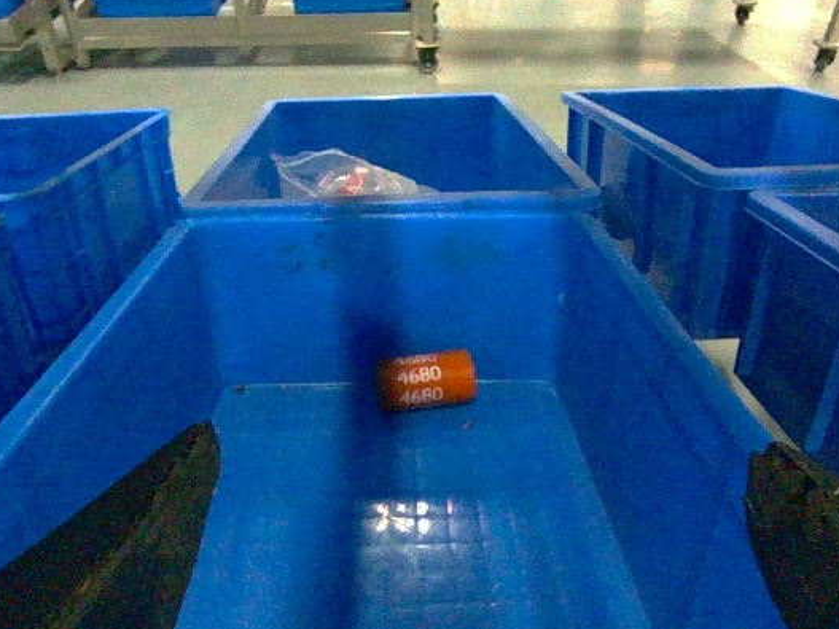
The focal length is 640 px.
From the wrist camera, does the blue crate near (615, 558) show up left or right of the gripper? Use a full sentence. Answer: For alignment with the blue crate near (615, 558), the direction of travel is right.
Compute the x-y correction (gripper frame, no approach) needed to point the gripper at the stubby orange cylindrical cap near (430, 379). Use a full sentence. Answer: In the gripper's frame, pointing the fingers straight at the stubby orange cylindrical cap near (430, 379) calls for a shift of 0.9 centimetres right and 25.2 centimetres down.
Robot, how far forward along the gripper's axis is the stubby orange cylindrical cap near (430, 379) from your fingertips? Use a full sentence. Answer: Depth-wise, along the approach, the stubby orange cylindrical cap near (430, 379) lies in front of the fingers by 34.5 centimetres.
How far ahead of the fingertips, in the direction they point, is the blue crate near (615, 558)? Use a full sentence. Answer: The axial distance from the jaws to the blue crate near (615, 558) is 19.3 centimetres.
